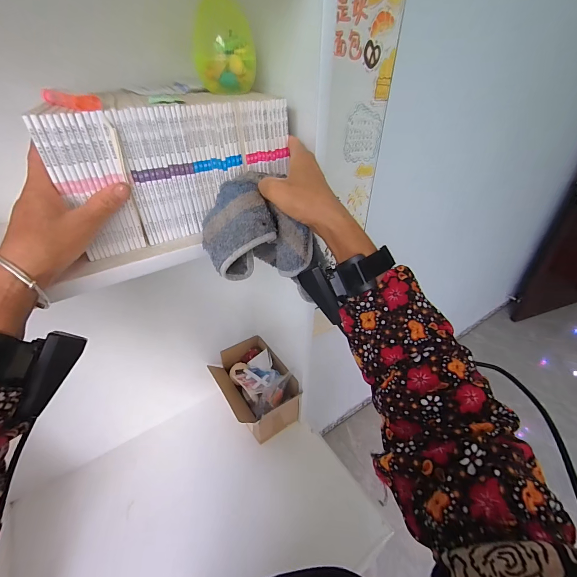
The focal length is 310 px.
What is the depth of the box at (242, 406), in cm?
74.2
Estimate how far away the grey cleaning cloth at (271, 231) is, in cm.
35.8
